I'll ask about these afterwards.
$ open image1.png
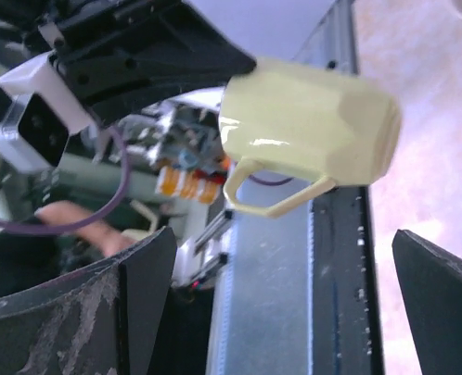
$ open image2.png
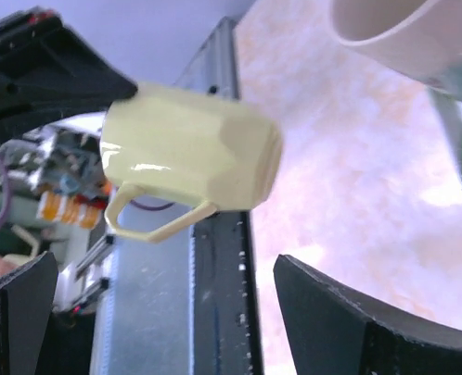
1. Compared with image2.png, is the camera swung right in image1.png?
no
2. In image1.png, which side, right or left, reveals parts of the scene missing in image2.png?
left
